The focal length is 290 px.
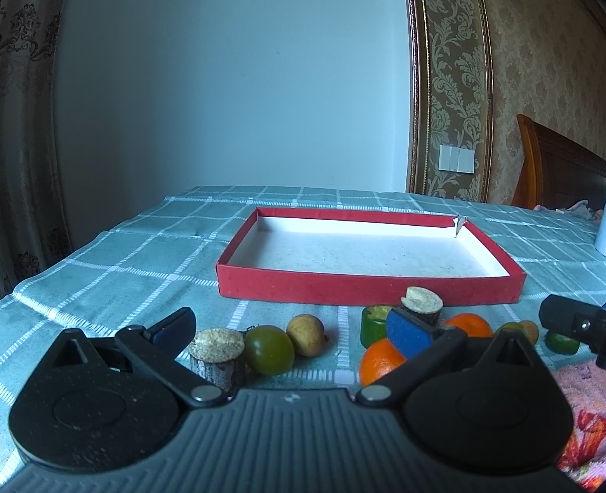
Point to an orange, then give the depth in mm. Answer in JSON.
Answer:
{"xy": [380, 363], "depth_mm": 154}

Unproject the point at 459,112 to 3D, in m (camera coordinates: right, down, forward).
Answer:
(0.571, -0.477, 0.855)

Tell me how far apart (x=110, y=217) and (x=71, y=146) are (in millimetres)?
303

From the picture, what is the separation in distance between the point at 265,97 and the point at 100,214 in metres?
0.693

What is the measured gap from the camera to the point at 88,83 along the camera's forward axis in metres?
0.657

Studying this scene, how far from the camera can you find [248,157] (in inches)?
34.41

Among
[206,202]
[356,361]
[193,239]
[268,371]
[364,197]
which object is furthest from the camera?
[364,197]

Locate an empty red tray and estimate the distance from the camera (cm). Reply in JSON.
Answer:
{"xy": [370, 292], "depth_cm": 24.5}

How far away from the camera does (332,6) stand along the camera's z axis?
0.719m

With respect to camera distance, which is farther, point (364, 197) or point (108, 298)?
point (364, 197)

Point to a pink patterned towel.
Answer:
(583, 412)

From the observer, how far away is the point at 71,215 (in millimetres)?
802

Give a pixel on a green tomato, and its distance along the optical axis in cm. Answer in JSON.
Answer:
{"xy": [269, 348], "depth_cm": 16.9}

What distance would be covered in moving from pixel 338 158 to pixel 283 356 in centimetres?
84.1

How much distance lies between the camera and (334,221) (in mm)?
418

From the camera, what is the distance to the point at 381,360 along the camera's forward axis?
0.155m

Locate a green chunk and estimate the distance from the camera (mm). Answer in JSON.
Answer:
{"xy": [373, 324], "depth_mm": 192}

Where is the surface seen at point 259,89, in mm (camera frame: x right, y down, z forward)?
(-132, -487, 803)

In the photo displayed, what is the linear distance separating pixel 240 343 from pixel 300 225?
27.1 cm

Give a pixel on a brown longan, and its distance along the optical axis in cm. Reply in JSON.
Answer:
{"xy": [306, 334], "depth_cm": 18.9}

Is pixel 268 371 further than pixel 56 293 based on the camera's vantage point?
No

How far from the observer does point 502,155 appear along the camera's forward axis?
100.7cm

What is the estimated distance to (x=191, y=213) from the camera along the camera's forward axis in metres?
0.511
